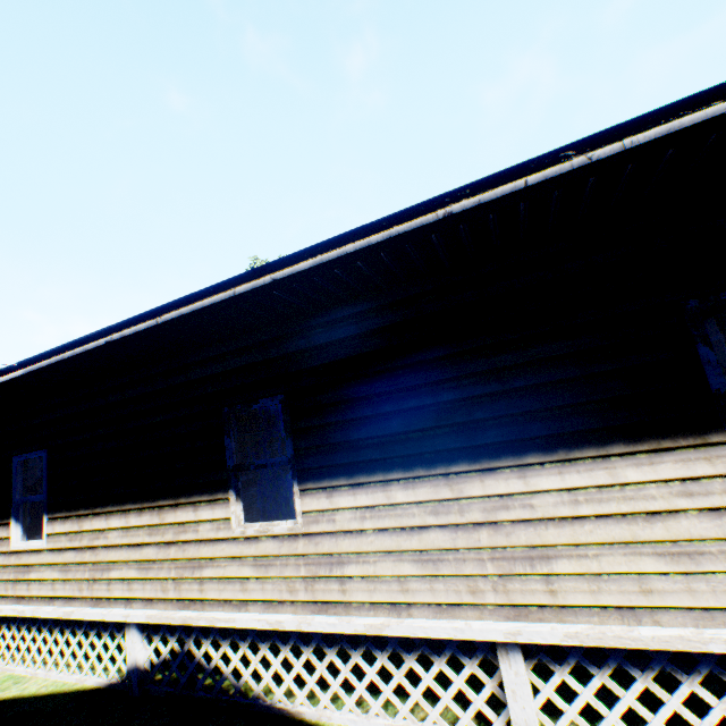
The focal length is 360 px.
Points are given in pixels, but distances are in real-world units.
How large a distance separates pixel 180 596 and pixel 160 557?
59 cm

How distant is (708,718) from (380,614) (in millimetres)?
2625

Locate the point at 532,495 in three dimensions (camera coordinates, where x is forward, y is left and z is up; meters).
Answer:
(3.31, -1.54, -1.20)

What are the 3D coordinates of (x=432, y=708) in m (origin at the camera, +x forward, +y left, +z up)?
(3.53, -0.68, -3.36)

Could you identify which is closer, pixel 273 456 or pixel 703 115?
pixel 703 115

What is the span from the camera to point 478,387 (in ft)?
11.8

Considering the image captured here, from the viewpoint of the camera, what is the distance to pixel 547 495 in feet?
10.7

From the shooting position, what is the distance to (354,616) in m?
3.82

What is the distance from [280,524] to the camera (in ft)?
14.3

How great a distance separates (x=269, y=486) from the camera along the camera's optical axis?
8.16 meters

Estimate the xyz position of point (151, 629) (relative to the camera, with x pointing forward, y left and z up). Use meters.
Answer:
(5.03, 2.93, -3.68)

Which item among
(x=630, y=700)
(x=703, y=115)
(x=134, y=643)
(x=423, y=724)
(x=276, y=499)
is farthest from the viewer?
(x=276, y=499)

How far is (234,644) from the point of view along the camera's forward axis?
19.0ft

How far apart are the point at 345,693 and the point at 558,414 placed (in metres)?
3.68

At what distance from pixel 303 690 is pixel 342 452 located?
2671 mm

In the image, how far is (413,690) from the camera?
3.61 meters

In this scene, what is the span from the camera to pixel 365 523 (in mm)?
3895

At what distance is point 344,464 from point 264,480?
469 cm

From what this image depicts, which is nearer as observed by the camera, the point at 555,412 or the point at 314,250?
the point at 314,250

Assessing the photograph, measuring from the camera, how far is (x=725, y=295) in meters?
2.92

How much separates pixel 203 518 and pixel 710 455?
17.6ft

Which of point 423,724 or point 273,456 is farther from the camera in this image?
point 273,456

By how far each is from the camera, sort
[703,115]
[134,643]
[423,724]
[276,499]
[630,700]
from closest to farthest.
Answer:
[703,115] → [630,700] → [423,724] → [134,643] → [276,499]
